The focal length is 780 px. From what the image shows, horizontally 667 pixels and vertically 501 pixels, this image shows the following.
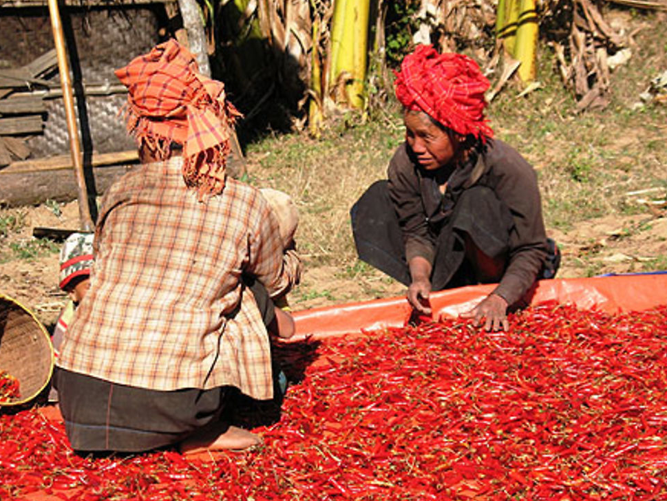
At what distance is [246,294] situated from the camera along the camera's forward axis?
2718 mm

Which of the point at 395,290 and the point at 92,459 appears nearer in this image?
the point at 92,459

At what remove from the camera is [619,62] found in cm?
834

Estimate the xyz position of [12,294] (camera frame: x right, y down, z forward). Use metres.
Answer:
(-1.96, 0.27, 4.79)

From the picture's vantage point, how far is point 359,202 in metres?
4.05

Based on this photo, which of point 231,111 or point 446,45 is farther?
point 446,45

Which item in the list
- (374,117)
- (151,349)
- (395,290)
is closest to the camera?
(151,349)

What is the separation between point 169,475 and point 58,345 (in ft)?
2.82

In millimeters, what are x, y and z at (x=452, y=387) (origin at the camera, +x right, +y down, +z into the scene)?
(458, 528, 3010)

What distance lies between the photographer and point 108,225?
8.34 feet

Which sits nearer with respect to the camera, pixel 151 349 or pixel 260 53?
pixel 151 349

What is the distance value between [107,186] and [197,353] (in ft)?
13.9

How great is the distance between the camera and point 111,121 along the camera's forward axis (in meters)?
6.39

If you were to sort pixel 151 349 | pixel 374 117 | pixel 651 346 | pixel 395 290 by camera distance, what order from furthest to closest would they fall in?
pixel 374 117 > pixel 395 290 > pixel 651 346 > pixel 151 349

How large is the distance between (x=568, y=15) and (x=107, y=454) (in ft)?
23.9

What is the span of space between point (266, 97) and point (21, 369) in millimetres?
5137

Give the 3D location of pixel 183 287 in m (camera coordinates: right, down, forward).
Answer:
(-0.47, 0.12, 2.47)

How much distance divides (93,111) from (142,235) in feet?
13.8

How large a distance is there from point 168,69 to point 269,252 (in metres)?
0.69

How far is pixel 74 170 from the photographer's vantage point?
584 cm

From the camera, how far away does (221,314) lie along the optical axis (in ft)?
8.53

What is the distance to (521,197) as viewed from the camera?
3509 millimetres

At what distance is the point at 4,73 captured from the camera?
240 inches
